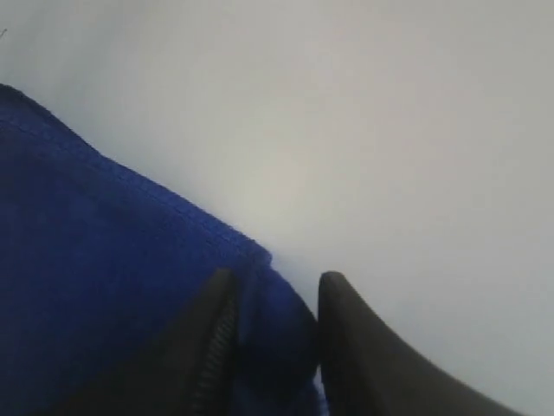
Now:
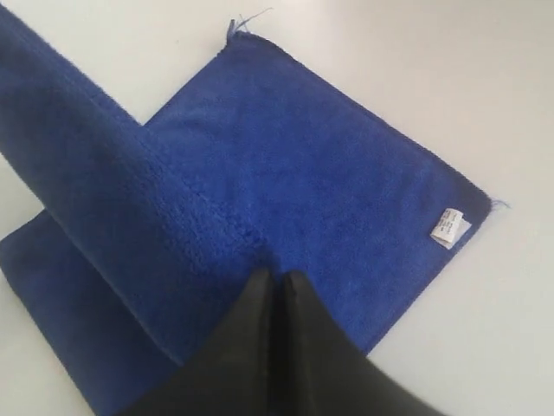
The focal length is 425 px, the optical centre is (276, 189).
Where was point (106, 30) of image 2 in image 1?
out of view
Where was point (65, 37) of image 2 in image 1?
out of view
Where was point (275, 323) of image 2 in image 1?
on the gripper
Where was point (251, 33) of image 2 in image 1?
out of view
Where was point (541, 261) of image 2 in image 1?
out of view
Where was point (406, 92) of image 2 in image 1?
[209, 102]
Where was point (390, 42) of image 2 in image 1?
[187, 12]
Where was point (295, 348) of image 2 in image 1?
on the gripper
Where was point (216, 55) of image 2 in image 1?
out of view
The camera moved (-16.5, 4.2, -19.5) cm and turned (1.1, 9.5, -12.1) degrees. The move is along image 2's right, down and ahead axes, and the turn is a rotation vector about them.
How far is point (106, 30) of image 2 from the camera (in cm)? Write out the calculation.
Same point in image 1: out of view, so can't triangulate
Depth ≈ 48.0 cm
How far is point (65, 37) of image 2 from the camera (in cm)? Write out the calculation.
Same point in image 1: out of view, so can't triangulate
Depth ≈ 48.9 cm
